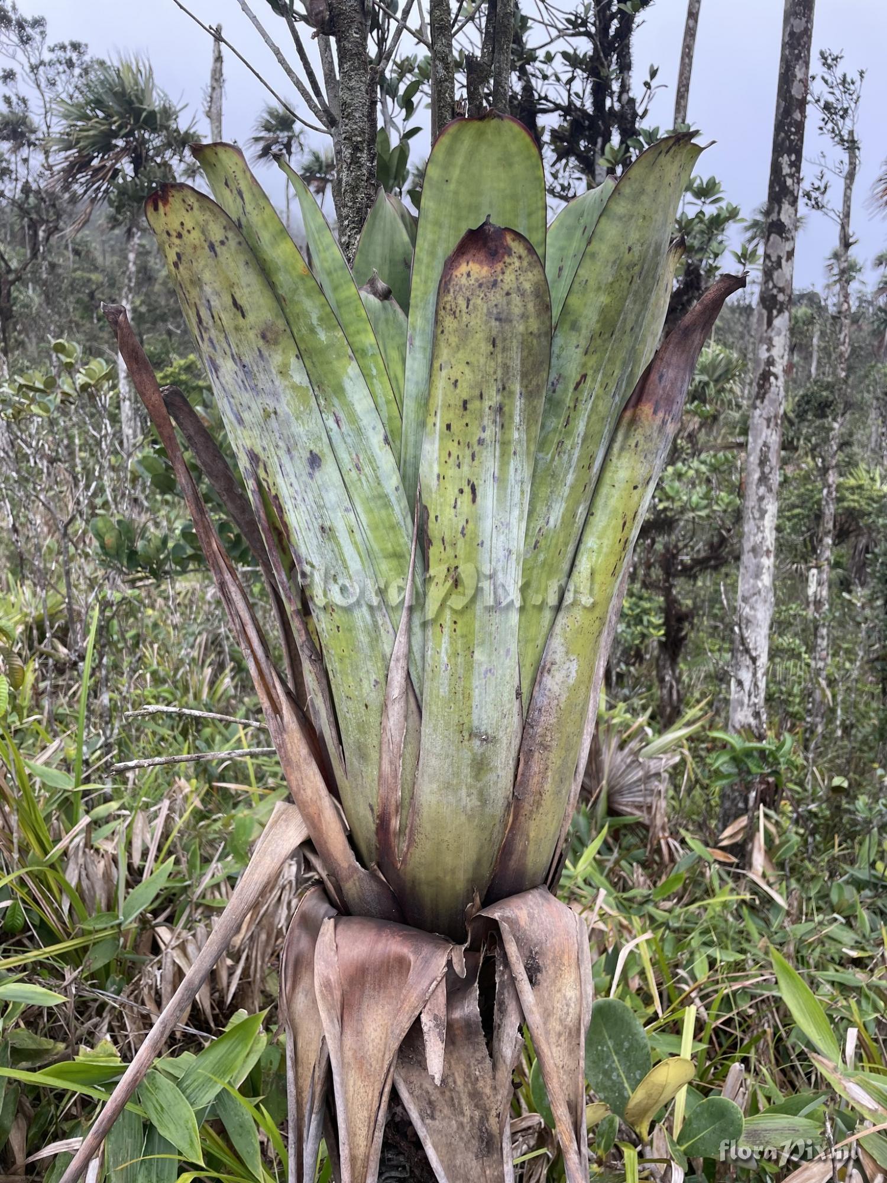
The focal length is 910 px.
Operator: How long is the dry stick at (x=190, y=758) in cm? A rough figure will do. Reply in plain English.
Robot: around 19 cm
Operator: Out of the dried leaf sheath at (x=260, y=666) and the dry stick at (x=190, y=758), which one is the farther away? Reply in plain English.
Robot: Looks like the dry stick.
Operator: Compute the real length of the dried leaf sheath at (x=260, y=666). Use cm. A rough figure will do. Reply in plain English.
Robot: Around 59 cm, longest side.
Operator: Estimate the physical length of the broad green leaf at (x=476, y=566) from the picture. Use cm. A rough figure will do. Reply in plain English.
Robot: Looks like 57 cm.
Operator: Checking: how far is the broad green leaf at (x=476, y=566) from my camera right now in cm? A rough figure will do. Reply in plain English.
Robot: Looks like 74 cm.
